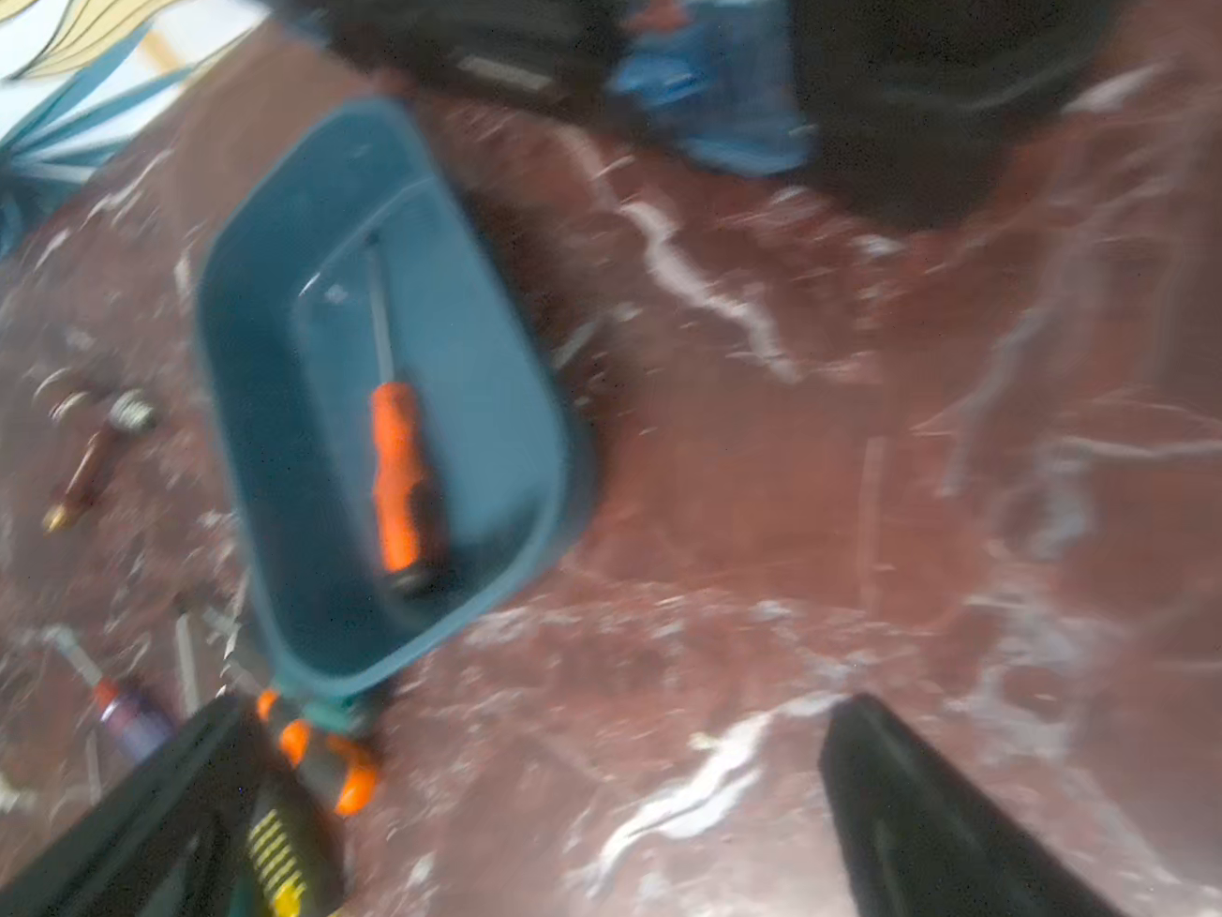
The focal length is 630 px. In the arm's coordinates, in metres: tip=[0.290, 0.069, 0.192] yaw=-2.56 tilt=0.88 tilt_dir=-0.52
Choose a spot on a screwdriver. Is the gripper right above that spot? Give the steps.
Screwdriver: pixel (399, 485)
Going straight down, the gripper lands at: (760, 634)
Offset right in the image ~ -0.165 m
Offset up in the image ~ 0.059 m
Image right, in the arm's axes = (cos(yaw), sin(yaw)) = (cos(-2.56), sin(-2.56)) = (-0.836, -0.549)
Image up, in the arm's axes = (-sin(yaw), cos(yaw)) = (0.549, -0.836)
Move = offset right * image right + offset up * image up = -0.165 * (-0.836, -0.549) + 0.059 * (0.549, -0.836) = (0.170, 0.041) m
Goal = tip + move = (0.290, 0.069) + (0.170, 0.041) = (0.460, 0.110) m
Length of the move = sqrt(0.170**2 + 0.041**2) = 0.175 m
Lined up (within 0.02 m)? 0.175 >= 0.02, so no
